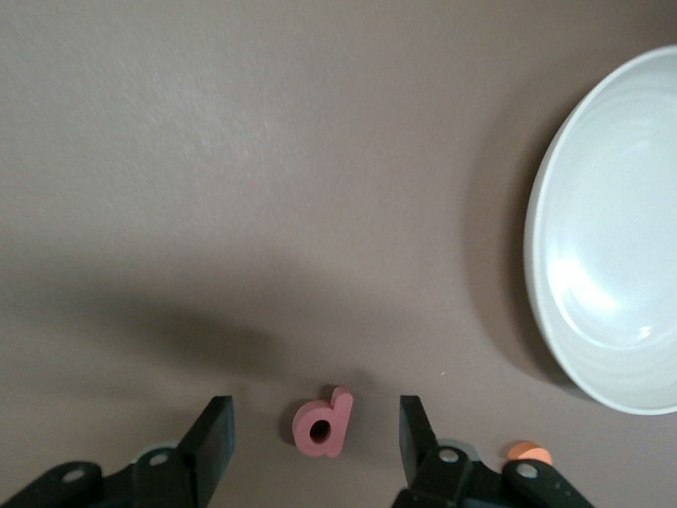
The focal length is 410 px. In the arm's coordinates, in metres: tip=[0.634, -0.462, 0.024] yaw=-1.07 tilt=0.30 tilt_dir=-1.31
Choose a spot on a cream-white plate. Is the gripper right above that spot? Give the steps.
Cream-white plate: at (600, 235)
Going straight down, the gripper lands at: (300, 378)
Offset right in the picture ≈ 0.175 m
Offset up in the picture ≈ 0.061 m
Picture right, in the arm's axes = (cos(yaw), sin(yaw)) = (cos(-1.07), sin(-1.07)) = (0.480, -0.877)
Picture up, in the arm's axes = (-sin(yaw), cos(yaw)) = (0.877, 0.480)
Move = offset right * picture right + offset up * picture up = 0.175 * (0.480, -0.877) + 0.061 * (0.877, 0.480) = (0.137, -0.124) m
Target = tip + move = (0.634, -0.462) + (0.137, -0.124) = (0.771, -0.586) m
Distance to move = sqrt(0.137^2 + (-0.124)^2) = 0.185 m
Lined up (within 0.02 m)? 0.185 >= 0.02, so no
